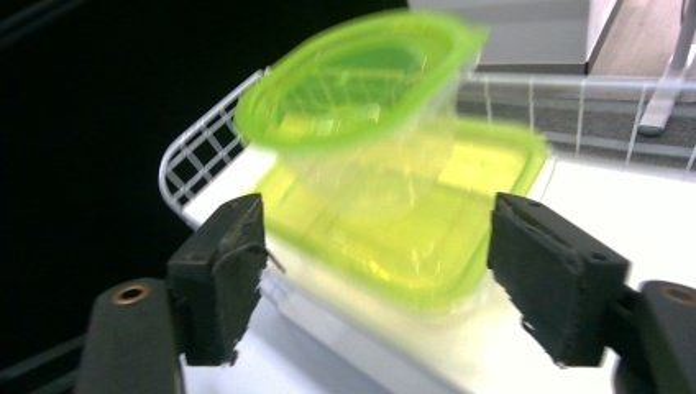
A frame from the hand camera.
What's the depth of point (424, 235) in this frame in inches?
7 in
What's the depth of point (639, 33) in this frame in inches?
60 in
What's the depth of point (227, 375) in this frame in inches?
17 in
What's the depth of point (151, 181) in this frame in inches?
43 in
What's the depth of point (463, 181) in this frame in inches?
7 in
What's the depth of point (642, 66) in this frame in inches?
55 in
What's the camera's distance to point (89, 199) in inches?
40 in
